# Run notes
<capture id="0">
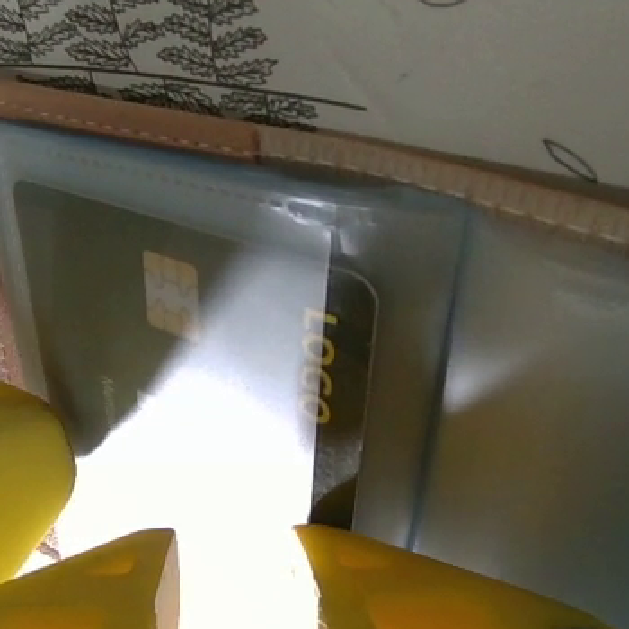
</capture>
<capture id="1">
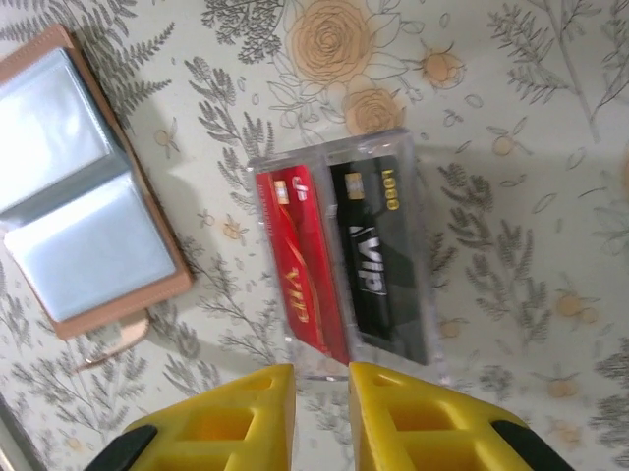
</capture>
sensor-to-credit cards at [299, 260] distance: 0.179 meters
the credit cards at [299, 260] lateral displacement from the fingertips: Left by 0.008 meters
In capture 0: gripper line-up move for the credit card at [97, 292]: Left by 0.020 meters / up by 0.028 meters
